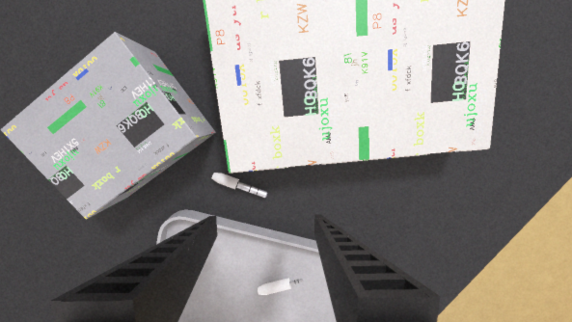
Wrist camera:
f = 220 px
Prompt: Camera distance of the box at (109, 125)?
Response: The box at (109, 125) sits about 0.15 m away.

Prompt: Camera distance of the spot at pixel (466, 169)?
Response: The spot at pixel (466, 169) sits about 0.22 m away.

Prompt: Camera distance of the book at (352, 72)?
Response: The book at (352, 72) sits about 0.16 m away.

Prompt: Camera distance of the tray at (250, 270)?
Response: The tray at (250, 270) sits about 0.23 m away.

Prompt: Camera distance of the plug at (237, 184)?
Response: The plug at (237, 184) sits about 0.21 m away.

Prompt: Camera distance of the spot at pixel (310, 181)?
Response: The spot at pixel (310, 181) sits about 0.21 m away.

